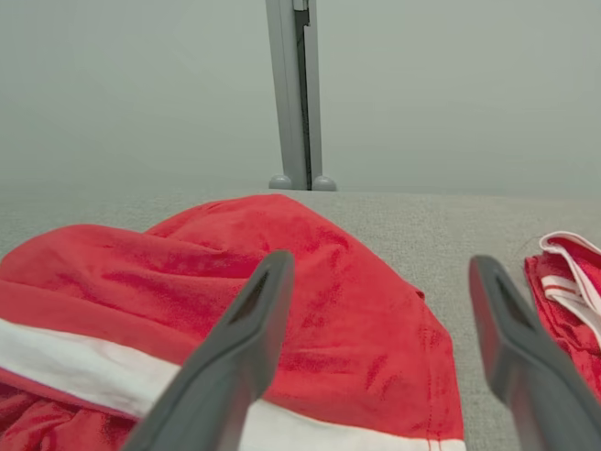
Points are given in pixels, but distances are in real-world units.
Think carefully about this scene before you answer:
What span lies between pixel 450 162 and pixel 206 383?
66.7 centimetres

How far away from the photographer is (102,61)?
0.716 m

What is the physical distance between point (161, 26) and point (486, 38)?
17.63 inches

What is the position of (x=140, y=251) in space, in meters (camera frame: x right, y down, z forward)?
(-0.080, 0.013, 0.246)

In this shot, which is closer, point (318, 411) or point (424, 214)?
point (318, 411)

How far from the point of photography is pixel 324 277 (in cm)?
23.4

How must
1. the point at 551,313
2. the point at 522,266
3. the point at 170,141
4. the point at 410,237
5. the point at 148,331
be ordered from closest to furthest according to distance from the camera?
1. the point at 148,331
2. the point at 551,313
3. the point at 522,266
4. the point at 410,237
5. the point at 170,141

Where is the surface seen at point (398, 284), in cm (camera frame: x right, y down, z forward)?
(5.3, 3.2, 24.3)

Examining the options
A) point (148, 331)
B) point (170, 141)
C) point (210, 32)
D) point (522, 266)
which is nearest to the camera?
point (148, 331)

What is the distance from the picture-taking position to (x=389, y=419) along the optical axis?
0.198 m

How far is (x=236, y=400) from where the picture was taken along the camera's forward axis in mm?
76

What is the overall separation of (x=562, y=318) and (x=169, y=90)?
2.096 feet

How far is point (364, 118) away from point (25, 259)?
0.520 m

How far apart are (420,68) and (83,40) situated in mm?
480

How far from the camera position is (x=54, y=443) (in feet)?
0.626

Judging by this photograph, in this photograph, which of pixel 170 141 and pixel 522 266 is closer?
pixel 522 266

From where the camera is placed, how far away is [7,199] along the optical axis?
46.5 cm

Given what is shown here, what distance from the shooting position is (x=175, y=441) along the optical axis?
0.066m

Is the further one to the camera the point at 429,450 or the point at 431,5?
the point at 431,5

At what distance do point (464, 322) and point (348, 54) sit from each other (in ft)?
1.584

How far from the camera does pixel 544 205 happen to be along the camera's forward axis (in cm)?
39.4

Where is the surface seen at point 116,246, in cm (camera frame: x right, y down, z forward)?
(-9.2, 1.1, 25.0)

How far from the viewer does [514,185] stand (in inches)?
26.52
